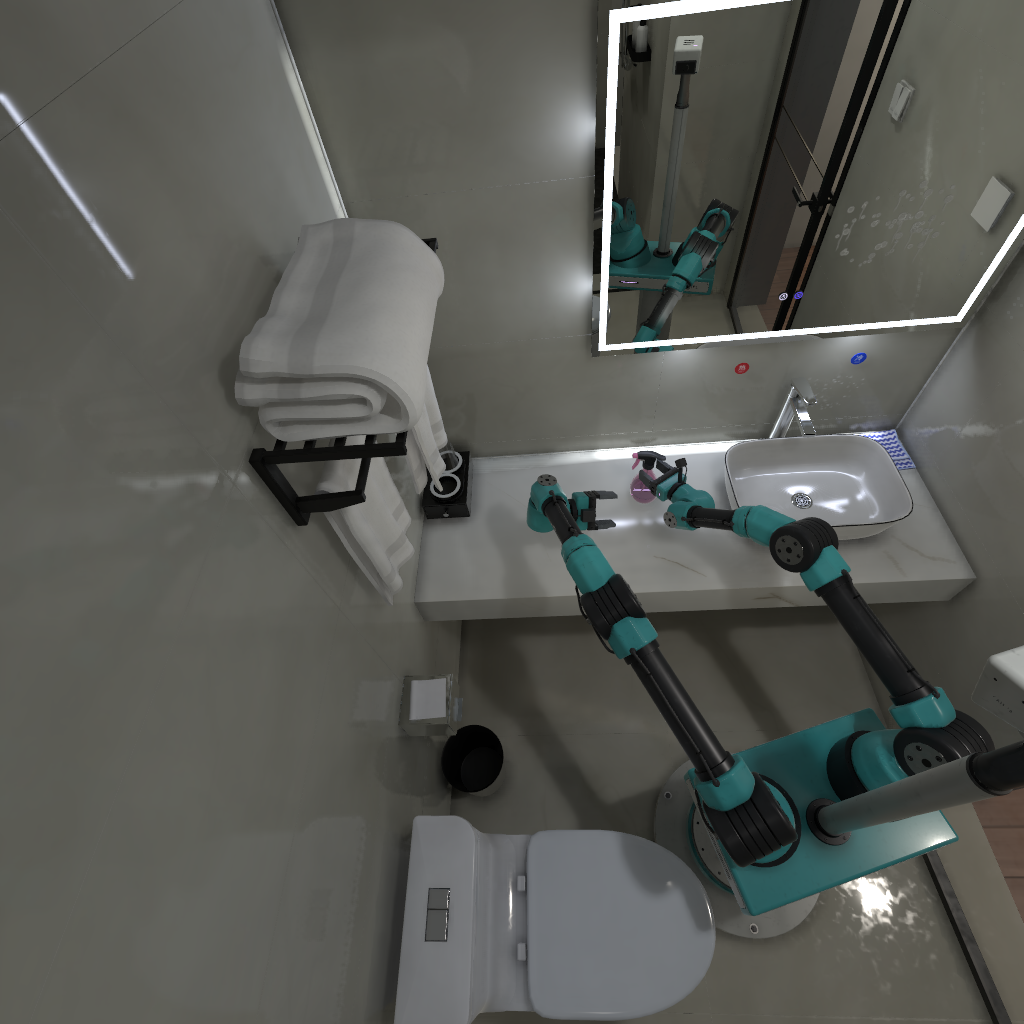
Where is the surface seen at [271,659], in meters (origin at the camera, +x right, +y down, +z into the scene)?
(-0.379, 0.232, 0.854)

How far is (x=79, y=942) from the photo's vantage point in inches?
19.74

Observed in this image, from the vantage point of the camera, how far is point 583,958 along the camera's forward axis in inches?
54.85

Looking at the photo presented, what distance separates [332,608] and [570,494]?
0.98 m

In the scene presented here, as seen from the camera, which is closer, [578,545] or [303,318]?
[303,318]

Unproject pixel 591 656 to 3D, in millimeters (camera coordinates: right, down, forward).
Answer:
(335, 610, 2286)

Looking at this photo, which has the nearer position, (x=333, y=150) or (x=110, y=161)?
(x=110, y=161)

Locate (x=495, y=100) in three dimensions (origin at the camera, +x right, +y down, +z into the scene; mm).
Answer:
(-33, -832, 1095)

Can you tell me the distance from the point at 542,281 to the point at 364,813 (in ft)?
4.43

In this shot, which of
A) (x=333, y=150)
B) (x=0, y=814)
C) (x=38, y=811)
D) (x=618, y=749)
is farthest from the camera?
(x=618, y=749)

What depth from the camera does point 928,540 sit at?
1.62 meters

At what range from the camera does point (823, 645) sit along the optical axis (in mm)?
2212

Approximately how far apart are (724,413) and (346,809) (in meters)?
1.57

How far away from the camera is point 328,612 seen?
42.12 inches

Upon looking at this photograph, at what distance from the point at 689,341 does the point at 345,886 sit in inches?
60.91

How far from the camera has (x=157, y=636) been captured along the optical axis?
0.62 m

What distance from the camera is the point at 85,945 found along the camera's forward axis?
0.51 m

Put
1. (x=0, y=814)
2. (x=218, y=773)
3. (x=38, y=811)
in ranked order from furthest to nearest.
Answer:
(x=218, y=773) > (x=38, y=811) > (x=0, y=814)

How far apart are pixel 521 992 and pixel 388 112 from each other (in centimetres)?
210.4

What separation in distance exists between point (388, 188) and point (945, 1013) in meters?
2.70

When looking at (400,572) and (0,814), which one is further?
(400,572)

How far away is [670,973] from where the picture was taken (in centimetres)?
136.0

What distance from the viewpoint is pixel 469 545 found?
1777 mm
